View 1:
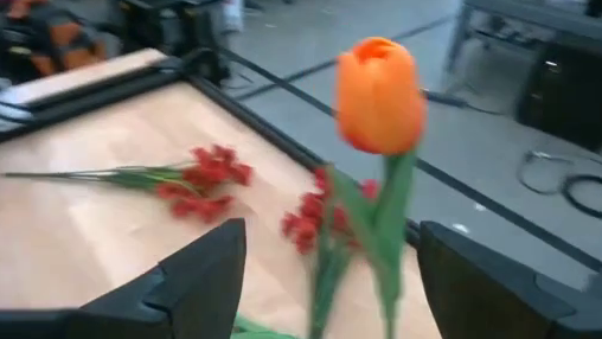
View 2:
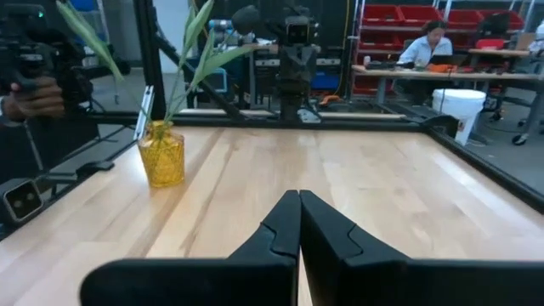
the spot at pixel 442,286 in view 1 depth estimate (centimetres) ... 9
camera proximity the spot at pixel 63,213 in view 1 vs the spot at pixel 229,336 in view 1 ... spot at pixel 229,336 in view 1
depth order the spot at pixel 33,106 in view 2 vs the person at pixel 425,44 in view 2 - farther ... person at pixel 425,44 in view 2
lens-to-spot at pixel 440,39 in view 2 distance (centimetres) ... 305
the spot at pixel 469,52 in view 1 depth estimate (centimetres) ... 289
